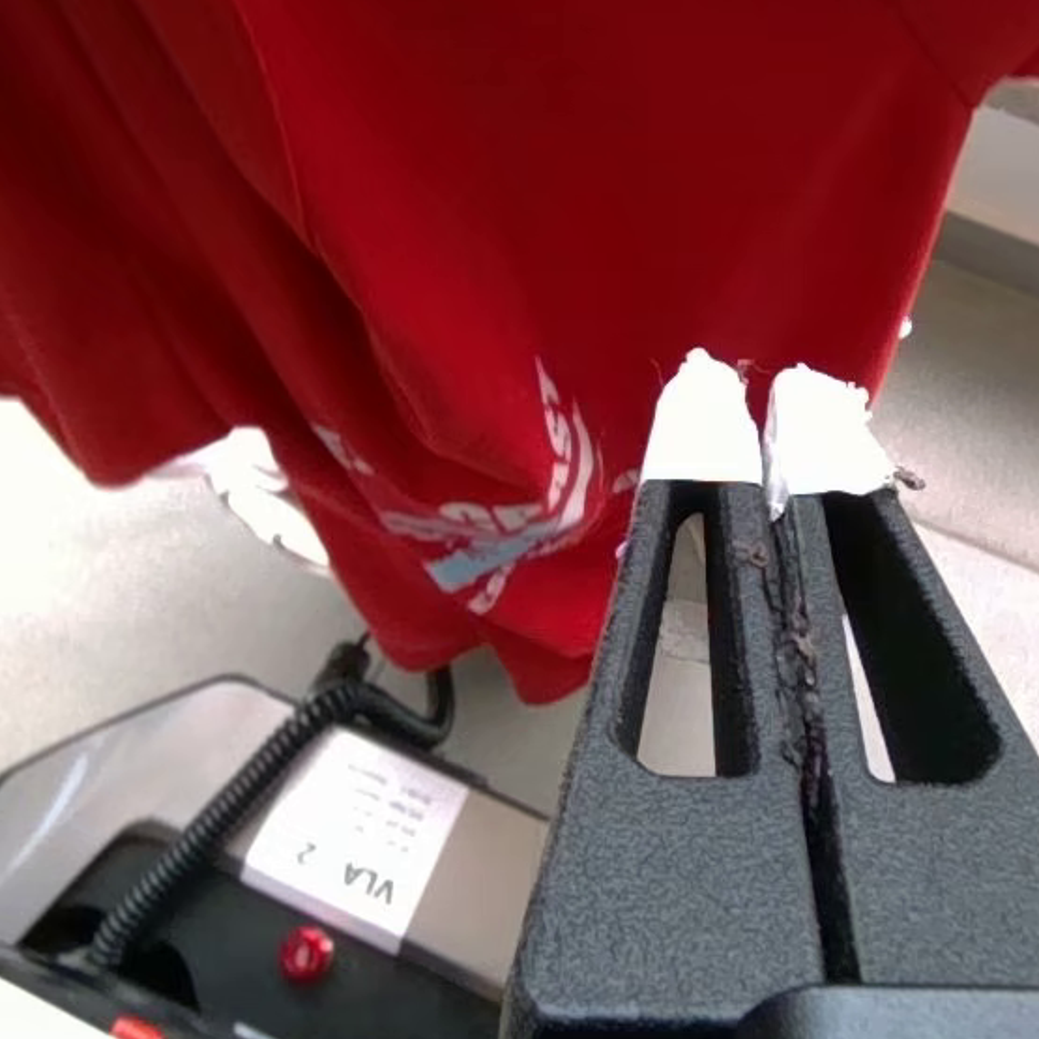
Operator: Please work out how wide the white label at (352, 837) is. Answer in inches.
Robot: About 3.9 in
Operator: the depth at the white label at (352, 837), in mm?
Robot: About 695 mm
